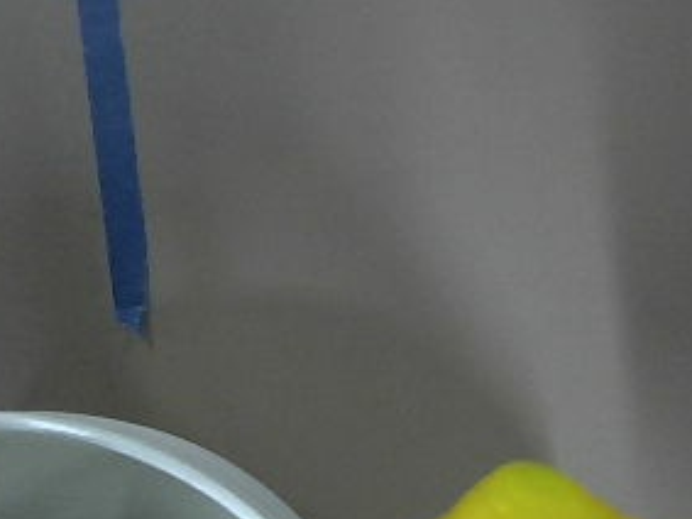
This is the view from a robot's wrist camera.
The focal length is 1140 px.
Q: How far does the camera sit from the point at column 460, row 346? Tell me briefly.
A: 26.9 cm.
Q: How far does the camera sit from the point at column 333, row 255? Tell me briefly.
A: 27.2 cm.
Q: How far does the camera sit from the point at column 23, row 189? Tell me briefly.
A: 28.3 cm.
